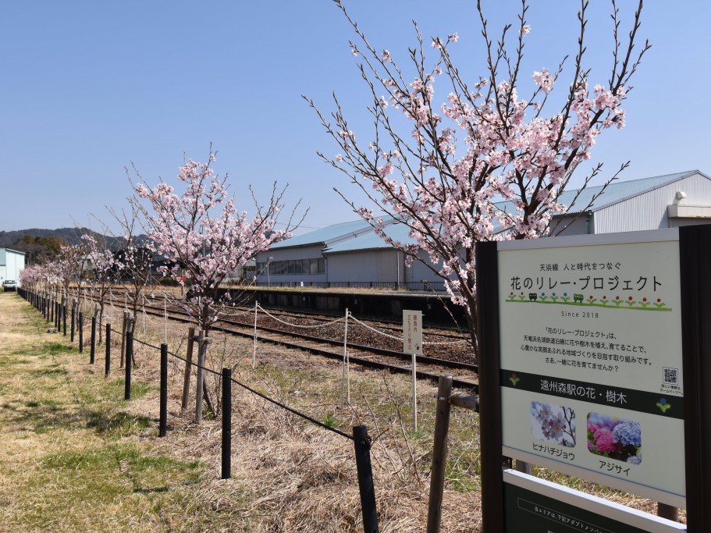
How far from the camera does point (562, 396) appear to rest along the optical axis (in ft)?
8.62

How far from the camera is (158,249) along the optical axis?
39.3ft

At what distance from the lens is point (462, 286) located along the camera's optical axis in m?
4.27

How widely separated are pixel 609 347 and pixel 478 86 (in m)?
3.11

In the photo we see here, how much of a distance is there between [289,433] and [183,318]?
2405 cm

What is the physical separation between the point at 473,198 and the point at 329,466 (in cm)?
280

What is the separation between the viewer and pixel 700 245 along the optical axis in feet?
7.18

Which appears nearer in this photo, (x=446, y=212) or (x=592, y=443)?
(x=592, y=443)

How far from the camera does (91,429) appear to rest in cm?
816

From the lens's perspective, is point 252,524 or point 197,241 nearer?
point 252,524

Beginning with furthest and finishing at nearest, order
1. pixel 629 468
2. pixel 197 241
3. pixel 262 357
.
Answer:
pixel 262 357 → pixel 197 241 → pixel 629 468

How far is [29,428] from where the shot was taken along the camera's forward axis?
8.27 m

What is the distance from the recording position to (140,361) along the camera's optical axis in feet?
43.3

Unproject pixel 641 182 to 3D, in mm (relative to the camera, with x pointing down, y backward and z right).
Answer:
(-4571, -32001, 15676)

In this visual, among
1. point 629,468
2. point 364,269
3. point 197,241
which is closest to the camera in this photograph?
point 629,468

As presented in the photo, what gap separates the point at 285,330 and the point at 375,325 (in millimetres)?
3302

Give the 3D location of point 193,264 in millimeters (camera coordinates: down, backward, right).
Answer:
(-26, -9966, -2764)

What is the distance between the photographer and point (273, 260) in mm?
56765

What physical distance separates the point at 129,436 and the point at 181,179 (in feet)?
16.2

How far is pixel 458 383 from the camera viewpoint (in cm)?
1114

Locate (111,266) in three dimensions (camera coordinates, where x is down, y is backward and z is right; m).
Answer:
(0.00, -21.13, -8.81)

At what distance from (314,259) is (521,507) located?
47.0m
